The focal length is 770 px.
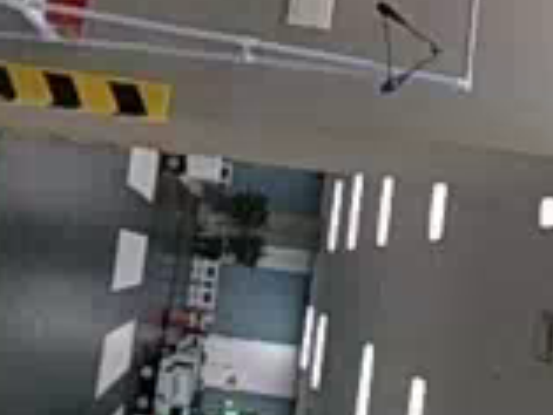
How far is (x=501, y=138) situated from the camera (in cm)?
214.2

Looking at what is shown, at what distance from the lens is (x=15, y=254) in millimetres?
3595

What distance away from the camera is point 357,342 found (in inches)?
353.08

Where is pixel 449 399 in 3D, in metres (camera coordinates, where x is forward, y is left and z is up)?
(5.676, -1.234, -1.385)

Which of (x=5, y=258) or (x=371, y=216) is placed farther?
(x=371, y=216)

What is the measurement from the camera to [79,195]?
4801 mm

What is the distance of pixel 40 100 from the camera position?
6.966 ft

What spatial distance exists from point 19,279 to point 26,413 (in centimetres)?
94.1

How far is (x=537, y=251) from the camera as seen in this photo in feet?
14.41

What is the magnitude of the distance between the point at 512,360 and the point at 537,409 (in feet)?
1.57

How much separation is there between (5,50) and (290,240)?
8.08 m

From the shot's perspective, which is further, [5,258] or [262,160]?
[5,258]

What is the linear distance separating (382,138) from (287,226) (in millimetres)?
7895

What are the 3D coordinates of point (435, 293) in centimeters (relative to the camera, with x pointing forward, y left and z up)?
(639.0, -128.0, -70.1)

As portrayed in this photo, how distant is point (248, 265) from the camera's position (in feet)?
32.91

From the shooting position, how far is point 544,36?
2.18m

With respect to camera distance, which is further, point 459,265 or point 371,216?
point 371,216

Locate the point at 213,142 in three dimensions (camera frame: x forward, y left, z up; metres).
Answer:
(2.553, 0.217, 0.220)

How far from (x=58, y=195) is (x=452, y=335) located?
3091 mm

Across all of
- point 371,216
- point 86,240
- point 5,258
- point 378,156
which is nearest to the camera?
point 378,156

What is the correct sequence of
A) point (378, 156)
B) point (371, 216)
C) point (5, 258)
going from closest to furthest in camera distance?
point (378, 156) < point (5, 258) < point (371, 216)

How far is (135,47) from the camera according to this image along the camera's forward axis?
2008mm

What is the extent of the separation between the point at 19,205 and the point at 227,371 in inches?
265.22
